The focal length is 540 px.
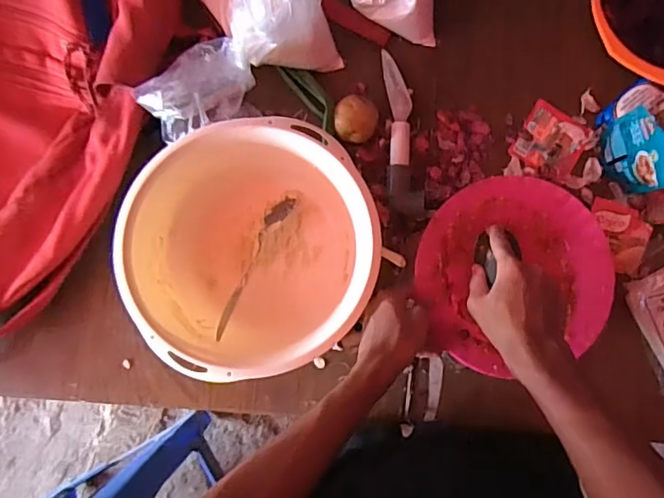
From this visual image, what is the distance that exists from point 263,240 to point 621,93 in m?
0.468

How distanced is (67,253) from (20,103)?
0.616 feet

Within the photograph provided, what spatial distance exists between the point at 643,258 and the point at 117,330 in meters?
0.616

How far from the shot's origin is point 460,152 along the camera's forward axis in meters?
0.631

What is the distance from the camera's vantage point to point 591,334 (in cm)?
55.8

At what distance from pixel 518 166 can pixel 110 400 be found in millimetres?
539

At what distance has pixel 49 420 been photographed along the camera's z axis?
54.91 inches

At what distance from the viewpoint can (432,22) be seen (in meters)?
0.636

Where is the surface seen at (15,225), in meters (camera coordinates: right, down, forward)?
(-0.316, -0.024, 0.602)

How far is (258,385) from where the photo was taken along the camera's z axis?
620 mm

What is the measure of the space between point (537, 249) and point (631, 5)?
330mm

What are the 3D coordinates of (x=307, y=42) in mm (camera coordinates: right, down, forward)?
(-24, -227, 596)

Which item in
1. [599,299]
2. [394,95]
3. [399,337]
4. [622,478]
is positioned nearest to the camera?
[622,478]

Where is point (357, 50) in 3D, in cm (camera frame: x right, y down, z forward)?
(3.4, -24.2, 65.0)

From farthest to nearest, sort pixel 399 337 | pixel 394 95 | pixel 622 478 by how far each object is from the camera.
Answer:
1. pixel 394 95
2. pixel 399 337
3. pixel 622 478

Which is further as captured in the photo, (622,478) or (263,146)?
(263,146)

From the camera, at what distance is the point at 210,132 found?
56.0 centimetres

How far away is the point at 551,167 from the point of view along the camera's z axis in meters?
0.617

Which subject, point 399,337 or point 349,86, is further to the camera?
point 349,86

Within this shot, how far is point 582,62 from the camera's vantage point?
64.3cm

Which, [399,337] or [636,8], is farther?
[636,8]

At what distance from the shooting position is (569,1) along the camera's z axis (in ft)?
2.168

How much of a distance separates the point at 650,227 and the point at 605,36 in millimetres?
232
